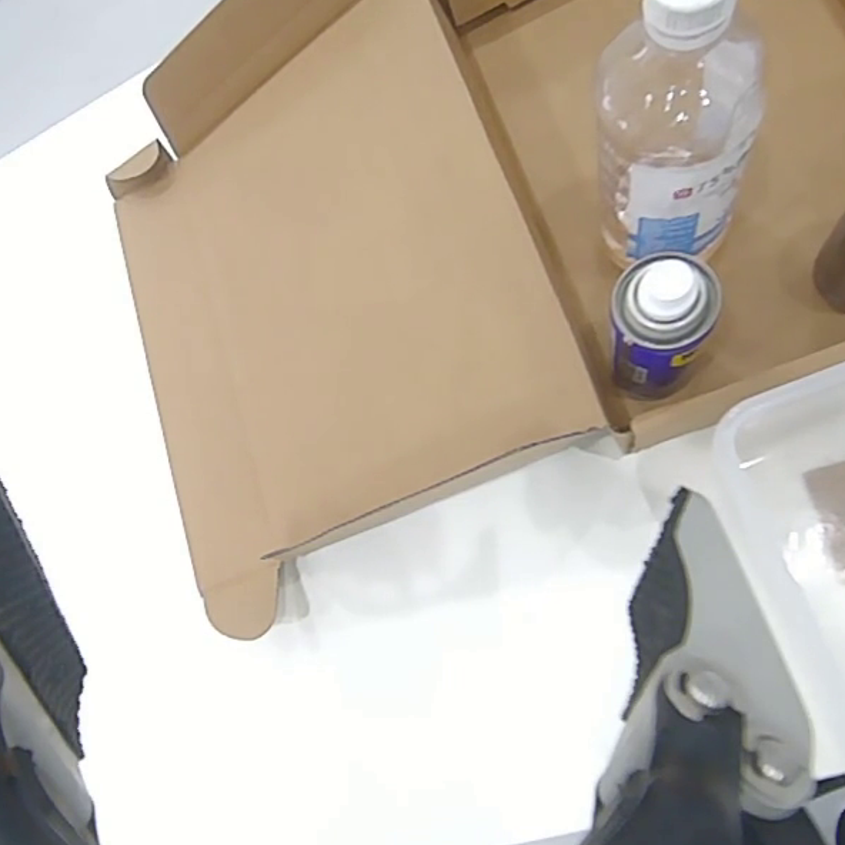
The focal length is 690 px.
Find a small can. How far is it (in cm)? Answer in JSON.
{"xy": [665, 304], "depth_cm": 28.0}
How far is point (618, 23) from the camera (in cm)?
40.9
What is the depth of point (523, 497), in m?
0.39
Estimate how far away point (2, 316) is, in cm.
54.4
